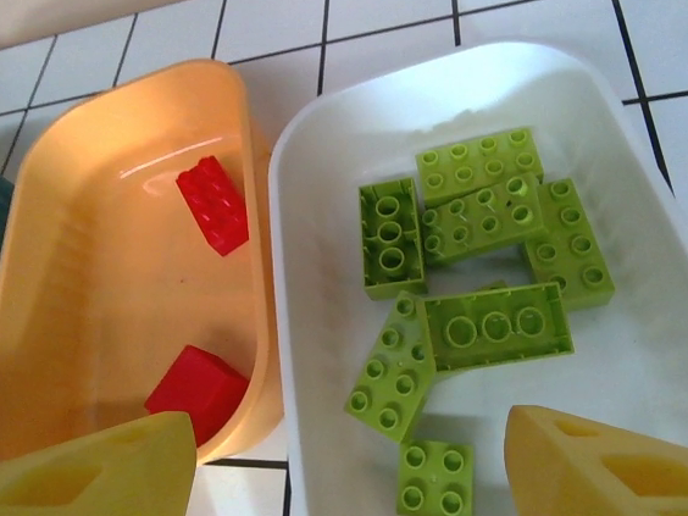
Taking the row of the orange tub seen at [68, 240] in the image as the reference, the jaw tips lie below it.
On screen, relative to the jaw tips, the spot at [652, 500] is lower.
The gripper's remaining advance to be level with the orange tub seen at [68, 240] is 9 inches.
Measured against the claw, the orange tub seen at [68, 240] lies left.
